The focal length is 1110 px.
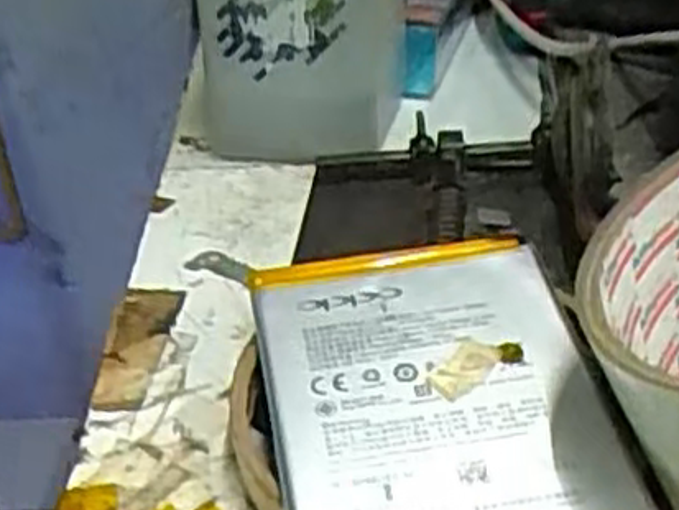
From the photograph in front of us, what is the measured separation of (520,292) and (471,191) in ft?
0.236

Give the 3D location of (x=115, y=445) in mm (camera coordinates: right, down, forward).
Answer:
(-49, 41, 237)

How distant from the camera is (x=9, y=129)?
1.589 meters

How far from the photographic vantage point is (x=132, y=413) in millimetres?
245

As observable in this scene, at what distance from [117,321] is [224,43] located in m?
0.095

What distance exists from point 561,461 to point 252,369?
6.8cm

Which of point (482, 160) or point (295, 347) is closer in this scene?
point (295, 347)

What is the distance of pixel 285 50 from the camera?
324mm

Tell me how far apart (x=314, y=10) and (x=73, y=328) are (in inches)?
52.43

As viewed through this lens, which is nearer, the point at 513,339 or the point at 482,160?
the point at 513,339

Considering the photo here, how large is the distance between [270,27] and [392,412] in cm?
14.6

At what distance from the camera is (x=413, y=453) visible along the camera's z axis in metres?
0.203

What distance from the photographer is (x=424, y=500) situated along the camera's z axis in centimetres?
19.6

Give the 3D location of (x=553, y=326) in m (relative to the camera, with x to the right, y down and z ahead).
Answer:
(0.044, 0.015, 0.230)

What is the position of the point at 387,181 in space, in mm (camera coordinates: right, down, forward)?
(13, -20, 323)

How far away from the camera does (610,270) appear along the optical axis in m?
0.204

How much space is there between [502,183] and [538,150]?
0.013 meters

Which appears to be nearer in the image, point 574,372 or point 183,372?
point 574,372

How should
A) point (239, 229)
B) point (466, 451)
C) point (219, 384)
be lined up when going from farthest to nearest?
1. point (239, 229)
2. point (219, 384)
3. point (466, 451)

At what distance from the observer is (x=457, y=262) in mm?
243

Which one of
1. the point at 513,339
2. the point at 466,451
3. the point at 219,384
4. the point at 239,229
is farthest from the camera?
the point at 239,229

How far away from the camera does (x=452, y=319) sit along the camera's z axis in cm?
23.1

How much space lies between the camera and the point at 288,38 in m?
0.321
